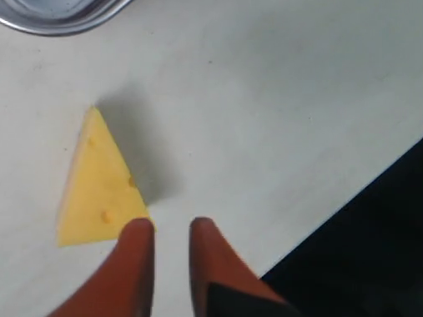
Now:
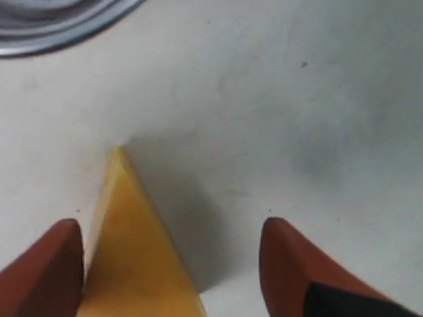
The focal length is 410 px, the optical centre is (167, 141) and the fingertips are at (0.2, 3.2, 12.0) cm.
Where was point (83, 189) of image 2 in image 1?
[68, 135]
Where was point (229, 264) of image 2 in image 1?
[164, 188]
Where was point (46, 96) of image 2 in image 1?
[48, 74]
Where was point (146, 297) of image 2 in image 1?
[109, 189]
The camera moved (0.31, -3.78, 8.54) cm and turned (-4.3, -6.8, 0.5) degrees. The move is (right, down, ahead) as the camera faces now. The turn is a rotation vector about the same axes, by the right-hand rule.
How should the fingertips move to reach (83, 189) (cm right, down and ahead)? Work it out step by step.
In image 1: (68, 135)
Lens distortion: small
Without the rotation = (68, 135) rotated by (4.3, 6.8, -0.5) degrees = (118, 105)
Shift in y = 105 - 189 = -84 px
Pixels from centre = 105 - 141 = -36 px
Depth = (focal length * move down - pixels from centre * move ahead) / shift = (410 * (-3.78) - (-36) * 8.54) / (-84) = (-1549.8 - (-307.44)) / (-84) = -1242.36 / (-84) = 14.8 cm
Right of the camera = (x - centre x) * depth / focal length = (83 - 167) * 14.8 / 410 = -3.0 cm
Down from the camera = (y - centre y) * depth / focal length = (189 - 141) * 14.8 / 410 = 1.7 cm
From the fingertips = (right, down, depth) - fingertips = (-3.0, 1.7, 14.8) - (0.2, 3.2, 12.0) = (-3.2, -1.5, 2.8) cm
Between the fingers? no
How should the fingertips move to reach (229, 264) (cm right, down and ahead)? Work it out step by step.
In image 1: (164, 188)
Lens distortion: small
Without the rotation = (164, 188) rotated by (4.3, 6.8, -0.5) degrees = (213, 157)
Shift in y = 157 - 264 = -107 px
Pixels from centre = 157 - 141 = 16 px
Depth = (focal length * move down - pixels from centre * move ahead) / shift = (410 * (-3.78) - 16 * 8.54) / (-107) = (-1549.8 - 136.64) / (-107) = -1686.44 / (-107) = 15.8 cm
Right of the camera = (x - centre x) * depth / focal length = (229 - 167) * 15.8 / 410 = 2.4 cm
Down from the camera = (y - centre y) * depth / focal length = (264 - 141) * 15.8 / 410 = 4.7 cm
From the fingertips = (right, down, depth) - fingertips = (2.4, 4.7, 15.8) - (0.2, 3.2, 12.0) = (2.2, 1.5, 3.8) cm
Between the fingers? no
